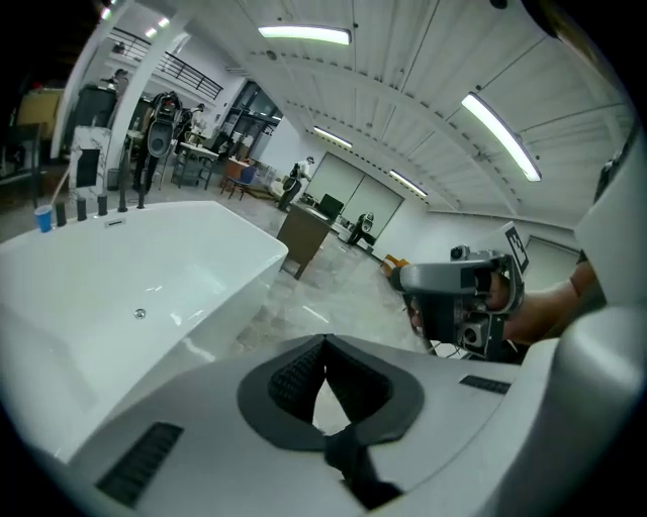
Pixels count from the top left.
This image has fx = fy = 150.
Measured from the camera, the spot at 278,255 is 85.6 centimetres away.
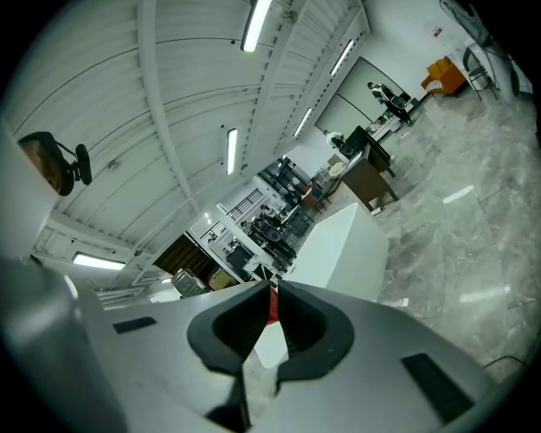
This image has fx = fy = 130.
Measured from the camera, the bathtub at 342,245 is 85.5 centimetres away.
